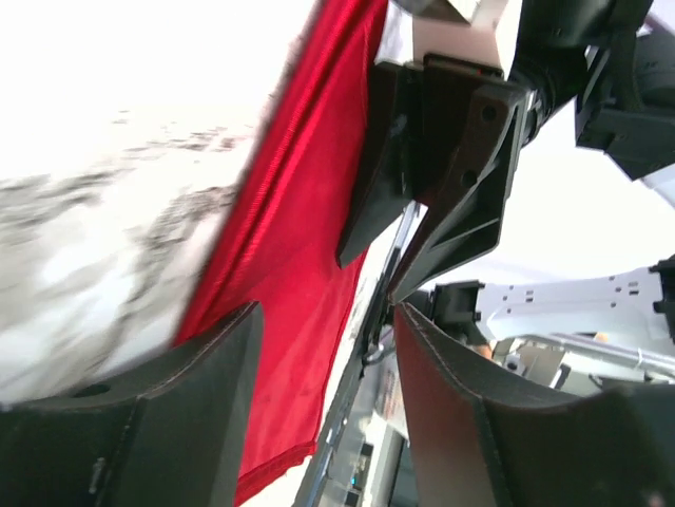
Distance of point (485, 74) from camera < 18 inches?
=> Yes
In this picture, how far from the camera is point (603, 95) (inches)? Roughly is fine. Number only.
=> 10
From the camera's point of view, is point (56, 53) more than 1 inch away?
=> Yes
